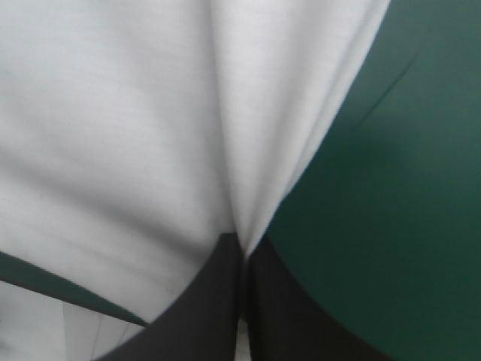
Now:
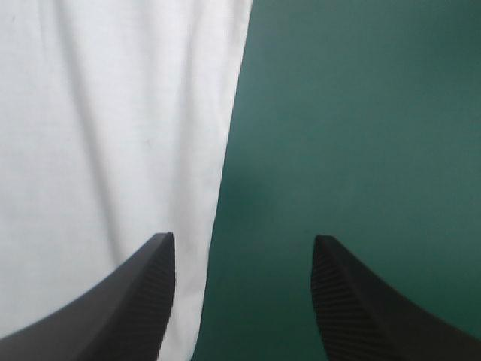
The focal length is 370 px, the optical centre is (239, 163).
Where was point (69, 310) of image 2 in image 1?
on the gripper
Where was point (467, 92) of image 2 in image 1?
out of view
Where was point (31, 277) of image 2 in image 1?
[33, 17]
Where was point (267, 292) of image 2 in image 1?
[463, 133]
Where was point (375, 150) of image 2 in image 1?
out of view
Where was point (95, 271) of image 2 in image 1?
[147, 27]
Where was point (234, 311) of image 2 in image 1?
[389, 156]
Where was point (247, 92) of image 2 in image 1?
out of view
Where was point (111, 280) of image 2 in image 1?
on the gripper
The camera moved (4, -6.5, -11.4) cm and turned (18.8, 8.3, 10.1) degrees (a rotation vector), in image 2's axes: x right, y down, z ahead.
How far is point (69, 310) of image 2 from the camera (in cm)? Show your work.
Same point in image 1: it moves with the camera, so can't triangulate
Depth by eye: about 7.5 cm
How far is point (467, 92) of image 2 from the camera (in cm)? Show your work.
Same point in image 1: out of view, so can't triangulate
Depth by eye: about 25.5 cm
